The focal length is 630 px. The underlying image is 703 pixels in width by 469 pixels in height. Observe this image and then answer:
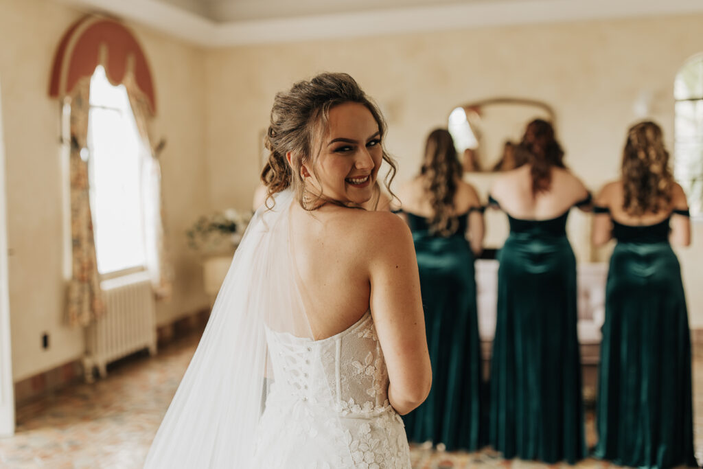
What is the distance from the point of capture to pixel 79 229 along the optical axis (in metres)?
4.64

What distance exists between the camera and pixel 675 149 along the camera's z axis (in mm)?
6000

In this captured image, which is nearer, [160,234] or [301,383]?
[301,383]

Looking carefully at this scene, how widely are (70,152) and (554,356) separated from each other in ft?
11.7

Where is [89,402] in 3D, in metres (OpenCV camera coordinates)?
(-1.81, 1.15, 4.36)

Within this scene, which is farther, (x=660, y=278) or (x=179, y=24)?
(x=179, y=24)

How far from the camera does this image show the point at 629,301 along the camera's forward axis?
3.23 metres

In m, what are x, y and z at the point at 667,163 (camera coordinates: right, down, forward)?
(1.56, -0.35, 3.12)

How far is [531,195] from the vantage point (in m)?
3.25

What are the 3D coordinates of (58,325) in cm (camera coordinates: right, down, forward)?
(-213, 66, 460)

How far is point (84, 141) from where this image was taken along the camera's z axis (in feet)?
15.3

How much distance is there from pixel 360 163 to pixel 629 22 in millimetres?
5649

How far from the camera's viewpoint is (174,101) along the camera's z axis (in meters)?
6.20

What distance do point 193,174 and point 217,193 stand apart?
380mm

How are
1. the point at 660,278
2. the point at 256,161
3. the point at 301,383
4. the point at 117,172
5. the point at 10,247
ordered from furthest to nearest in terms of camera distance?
the point at 256,161
the point at 117,172
the point at 10,247
the point at 660,278
the point at 301,383

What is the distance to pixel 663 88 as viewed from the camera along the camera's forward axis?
229 inches

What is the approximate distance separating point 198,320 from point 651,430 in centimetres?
462

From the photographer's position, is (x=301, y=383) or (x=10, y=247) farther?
(x=10, y=247)

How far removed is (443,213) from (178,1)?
12.7 ft

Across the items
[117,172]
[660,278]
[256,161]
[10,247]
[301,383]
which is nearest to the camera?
[301,383]

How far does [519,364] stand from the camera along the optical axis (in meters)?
3.38

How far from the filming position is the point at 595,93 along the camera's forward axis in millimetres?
5953

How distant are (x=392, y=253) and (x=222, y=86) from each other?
6.04m
